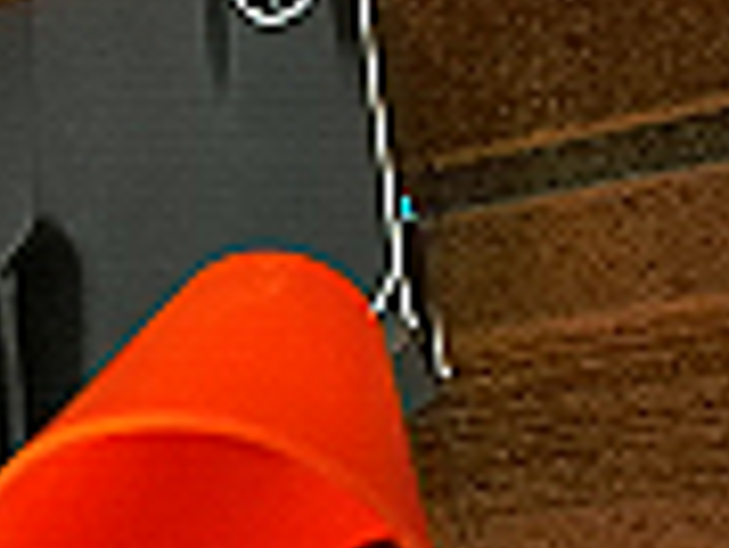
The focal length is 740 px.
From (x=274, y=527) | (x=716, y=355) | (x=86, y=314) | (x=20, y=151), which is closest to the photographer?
(x=274, y=527)

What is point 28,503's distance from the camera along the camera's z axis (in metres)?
0.13

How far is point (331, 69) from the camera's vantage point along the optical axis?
1.477 feet

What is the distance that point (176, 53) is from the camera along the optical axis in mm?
461

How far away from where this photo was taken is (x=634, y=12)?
703mm

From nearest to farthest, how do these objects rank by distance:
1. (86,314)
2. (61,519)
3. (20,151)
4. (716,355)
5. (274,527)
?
(61,519) → (274,527) → (86,314) → (20,151) → (716,355)

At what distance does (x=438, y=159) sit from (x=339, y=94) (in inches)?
10.96

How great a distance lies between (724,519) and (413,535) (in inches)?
25.66

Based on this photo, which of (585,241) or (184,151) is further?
(585,241)

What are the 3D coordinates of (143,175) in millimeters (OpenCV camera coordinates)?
(-139, -62, 453)

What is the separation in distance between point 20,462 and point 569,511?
631 mm

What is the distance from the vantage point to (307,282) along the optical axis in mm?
214

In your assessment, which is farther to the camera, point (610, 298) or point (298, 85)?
point (610, 298)

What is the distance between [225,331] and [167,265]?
28.8 cm

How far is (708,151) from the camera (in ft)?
2.25

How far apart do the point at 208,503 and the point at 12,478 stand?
0.161 ft

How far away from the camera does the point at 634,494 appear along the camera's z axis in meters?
0.68

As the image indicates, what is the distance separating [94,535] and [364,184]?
316 mm

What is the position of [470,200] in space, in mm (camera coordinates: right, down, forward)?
(99, -70, 707)

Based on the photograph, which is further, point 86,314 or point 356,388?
point 86,314

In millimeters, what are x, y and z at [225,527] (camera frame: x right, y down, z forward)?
(-32, 58, 167)

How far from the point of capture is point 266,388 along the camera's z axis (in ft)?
0.45

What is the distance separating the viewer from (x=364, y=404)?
0.499 feet
